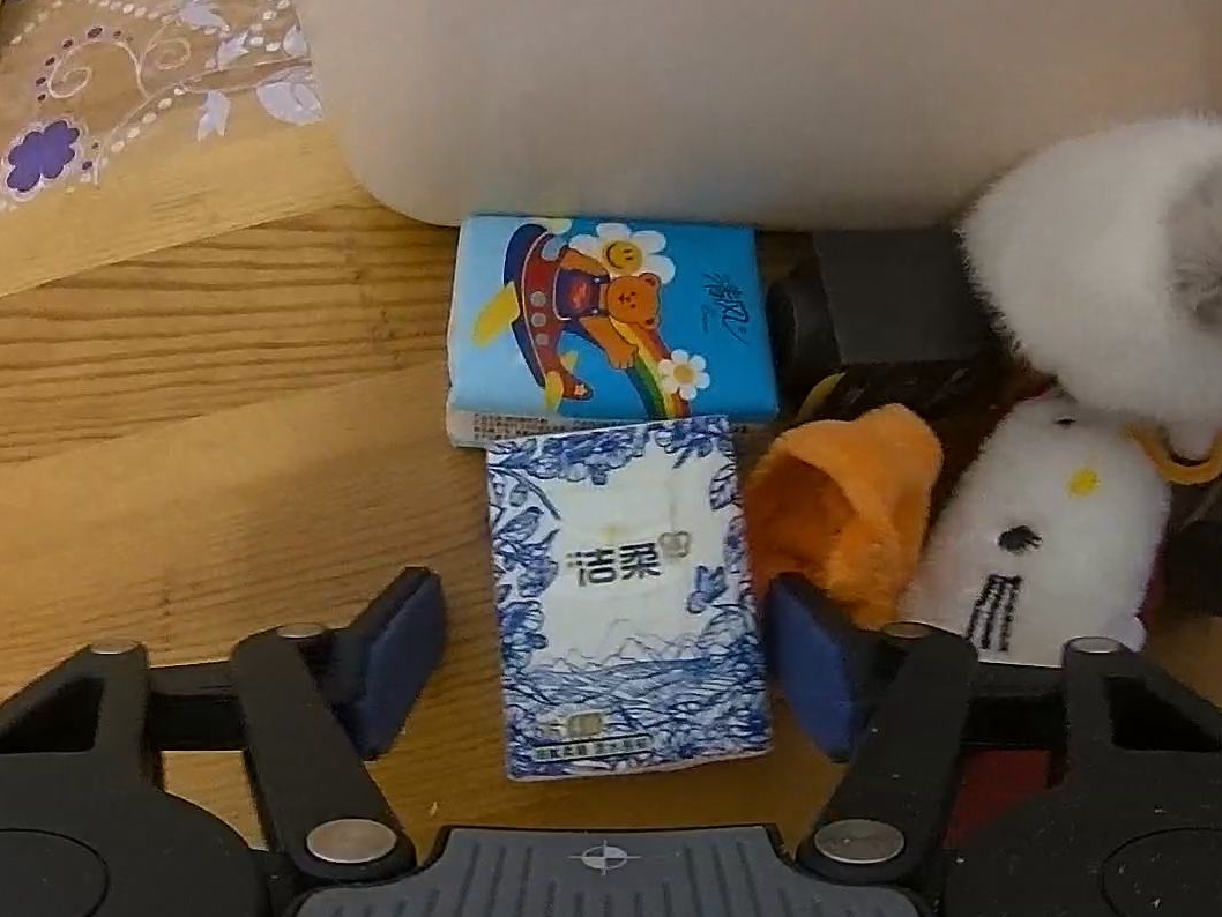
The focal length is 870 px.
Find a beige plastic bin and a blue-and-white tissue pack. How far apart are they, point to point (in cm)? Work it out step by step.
Beige plastic bin: pixel (553, 6), depth ≈ 12.6 cm
Blue-and-white tissue pack: pixel (631, 647), depth ≈ 13.0 cm
Gap in the image plane ≈ 10.1 cm
Depth gap = 13.0 - 12.6 = 0.4 cm
Distance = √(gap in the image plane² + depth gap²) = √(10.1² + 0.4²) = 10.1 cm
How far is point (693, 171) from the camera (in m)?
0.17
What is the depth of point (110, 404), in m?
0.18
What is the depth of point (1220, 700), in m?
0.17
